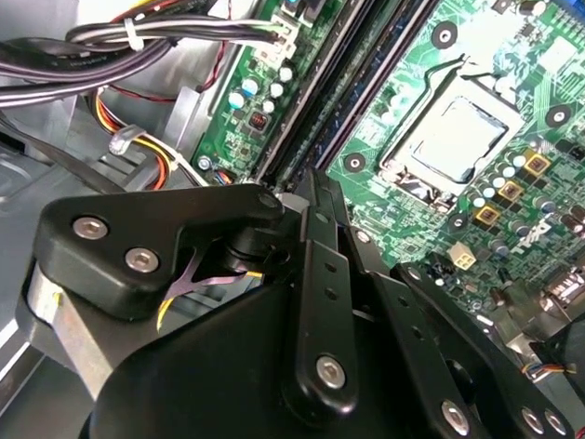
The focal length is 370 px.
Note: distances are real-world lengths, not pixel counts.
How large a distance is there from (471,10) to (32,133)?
0.207 m

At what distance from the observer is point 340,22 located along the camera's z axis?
0.535 ft

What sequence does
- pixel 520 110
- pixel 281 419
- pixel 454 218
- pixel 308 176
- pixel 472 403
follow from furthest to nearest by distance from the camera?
pixel 454 218
pixel 520 110
pixel 308 176
pixel 472 403
pixel 281 419

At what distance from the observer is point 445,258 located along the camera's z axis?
0.782 ft

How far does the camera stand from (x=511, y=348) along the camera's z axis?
0.238 meters

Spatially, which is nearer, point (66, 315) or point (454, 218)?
point (66, 315)

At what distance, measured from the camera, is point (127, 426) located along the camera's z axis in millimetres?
49

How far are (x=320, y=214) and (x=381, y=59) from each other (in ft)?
0.303

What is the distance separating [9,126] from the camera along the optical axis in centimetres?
13.3

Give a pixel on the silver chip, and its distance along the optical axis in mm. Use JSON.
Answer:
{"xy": [458, 136], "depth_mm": 192}

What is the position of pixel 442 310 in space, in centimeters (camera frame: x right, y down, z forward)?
(4.5, 2.7, 11.0)

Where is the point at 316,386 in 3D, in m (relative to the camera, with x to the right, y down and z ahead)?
(0.004, 0.027, 0.060)

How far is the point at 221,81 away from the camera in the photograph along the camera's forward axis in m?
0.197

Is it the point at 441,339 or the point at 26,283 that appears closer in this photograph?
the point at 26,283

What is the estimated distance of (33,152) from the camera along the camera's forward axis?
21.8cm

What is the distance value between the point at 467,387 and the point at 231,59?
0.577 ft

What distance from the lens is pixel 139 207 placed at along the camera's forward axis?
3.42 inches
